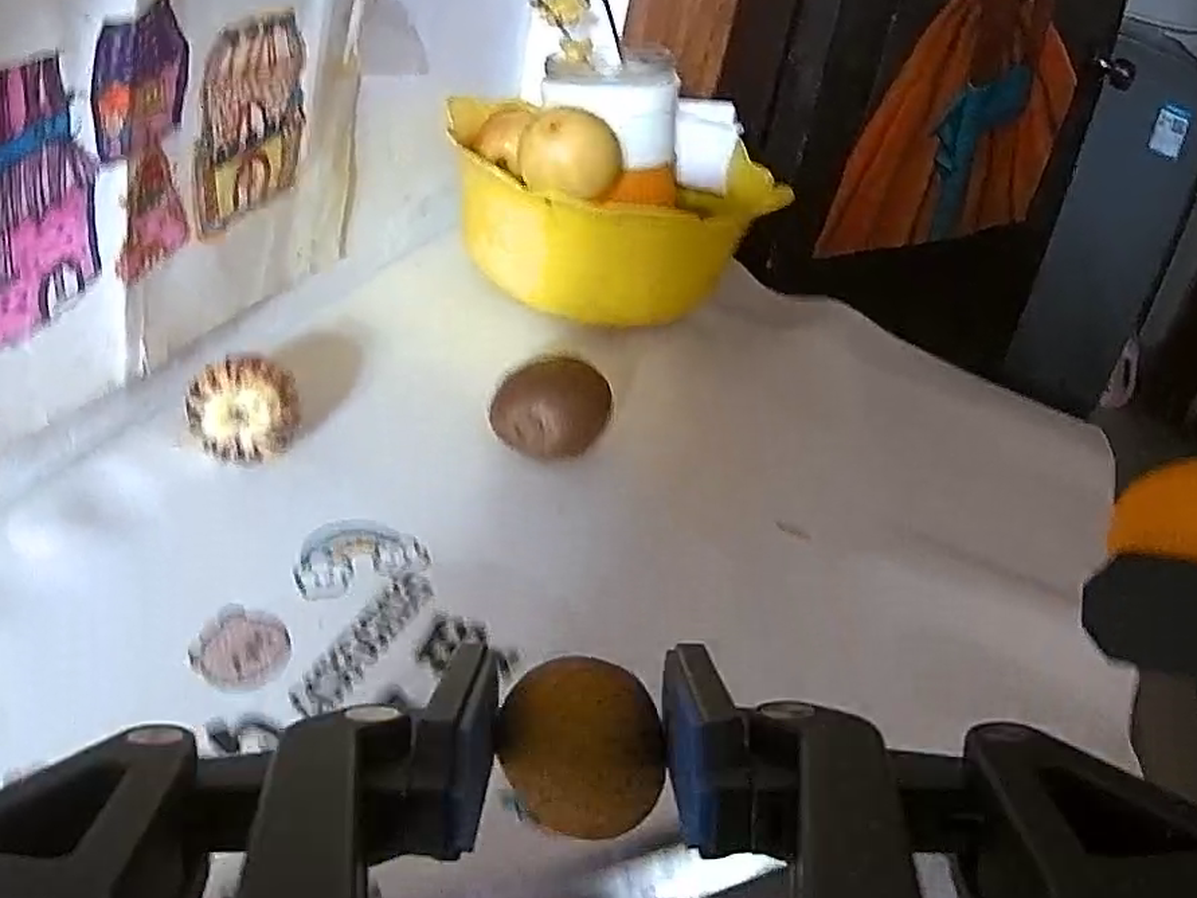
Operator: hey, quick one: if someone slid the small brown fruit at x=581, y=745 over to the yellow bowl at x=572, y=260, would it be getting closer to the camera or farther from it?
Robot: farther
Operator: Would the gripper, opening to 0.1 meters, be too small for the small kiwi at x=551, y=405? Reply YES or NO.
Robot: NO
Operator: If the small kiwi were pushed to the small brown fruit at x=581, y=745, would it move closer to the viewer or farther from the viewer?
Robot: closer
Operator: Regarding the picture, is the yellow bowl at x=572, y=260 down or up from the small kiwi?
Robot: up
